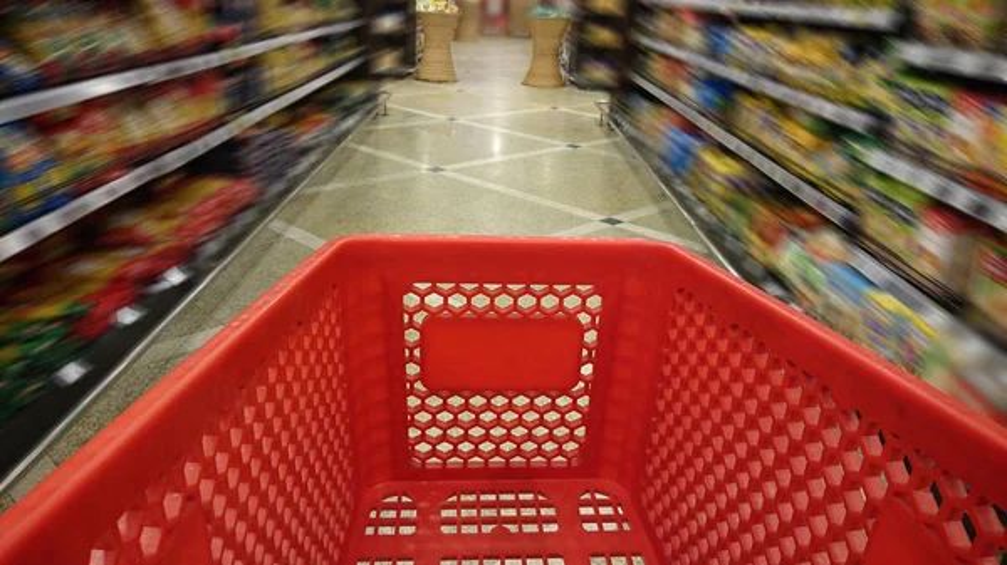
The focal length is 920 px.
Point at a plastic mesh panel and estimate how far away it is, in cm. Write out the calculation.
Location: (497, 409)
Endpoints: (472, 466), (527, 285)
Span in pixels = sqrt((527 - 472)**2 + (466 - 285)**2) = 189 px
Real span ~ 32.8 cm
Distance = focal length * real span / span in pixels = 920 * 32.8 / 189 = 159.7 cm
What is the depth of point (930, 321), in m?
1.928
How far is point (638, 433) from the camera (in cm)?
157.3
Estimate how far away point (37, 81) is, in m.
1.914
